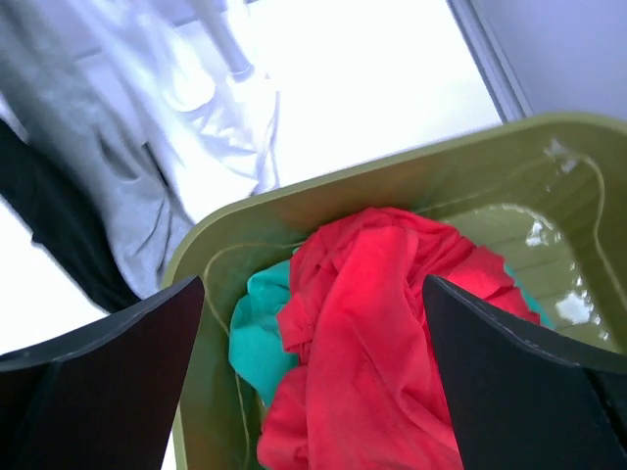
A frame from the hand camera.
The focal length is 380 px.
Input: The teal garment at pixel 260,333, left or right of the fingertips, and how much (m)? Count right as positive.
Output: -0.047
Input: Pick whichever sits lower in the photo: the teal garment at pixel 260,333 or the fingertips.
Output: the teal garment at pixel 260,333
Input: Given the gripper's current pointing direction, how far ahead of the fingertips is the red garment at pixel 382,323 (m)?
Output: 0.042
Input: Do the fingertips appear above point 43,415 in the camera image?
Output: yes
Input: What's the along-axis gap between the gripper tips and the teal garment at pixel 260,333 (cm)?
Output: 7.0
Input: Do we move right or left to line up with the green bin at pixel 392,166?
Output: right
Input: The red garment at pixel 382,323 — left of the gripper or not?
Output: no
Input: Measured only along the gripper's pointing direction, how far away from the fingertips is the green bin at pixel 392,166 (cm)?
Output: 14.9
